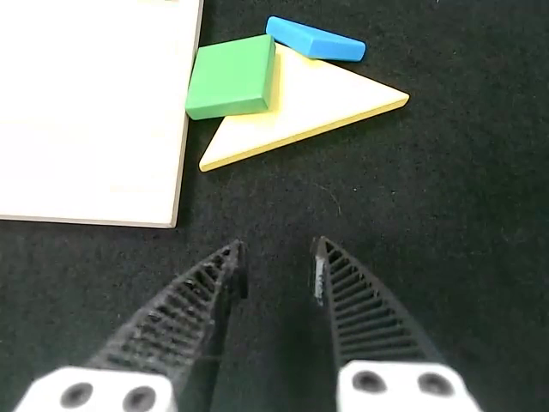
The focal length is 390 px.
Input: What is the length of the blue parallelogram at (316, 39) at its widest or tallest, whichever is longer?
(1) 4.8 cm
(2) 2.2 cm
Output: (1) 4.8 cm
Input: Distance, the large pale yellow triangle at (313, 107) to the blue parallelogram at (316, 39)?
(1) 3.0 cm
(2) 1.0 cm
(3) 1.7 cm
Output: (1) 3.0 cm
Input: depth of the large pale yellow triangle at (313, 107)
(1) 50.4 cm
(2) 17.5 cm
(3) 29.6 cm
(4) 10.3 cm
Output: (2) 17.5 cm
